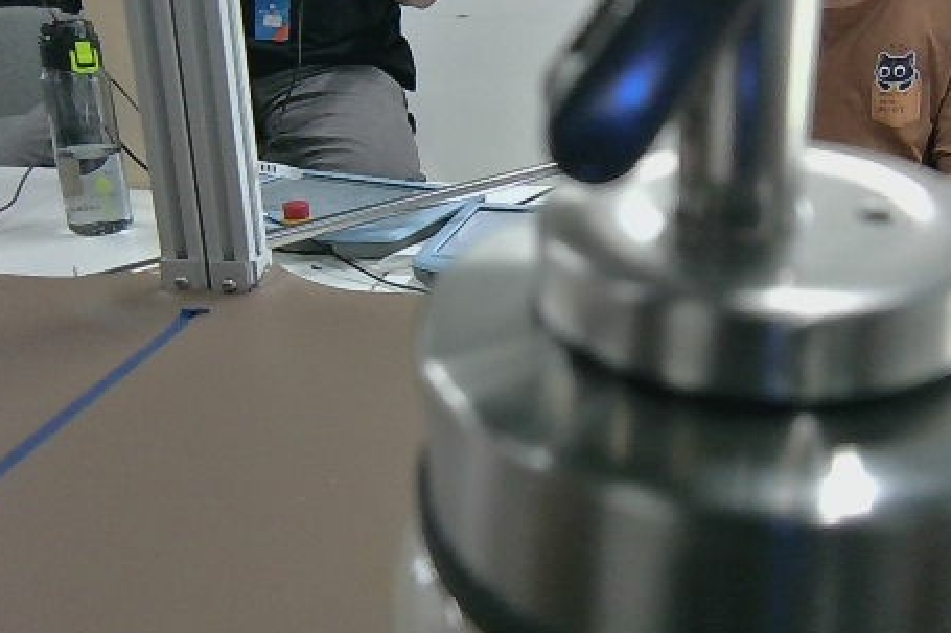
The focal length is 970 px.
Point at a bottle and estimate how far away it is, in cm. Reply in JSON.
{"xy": [78, 99], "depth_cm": 106.7}
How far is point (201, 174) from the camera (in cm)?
61.8
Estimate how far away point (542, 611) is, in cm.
19.9
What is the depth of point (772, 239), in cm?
21.2
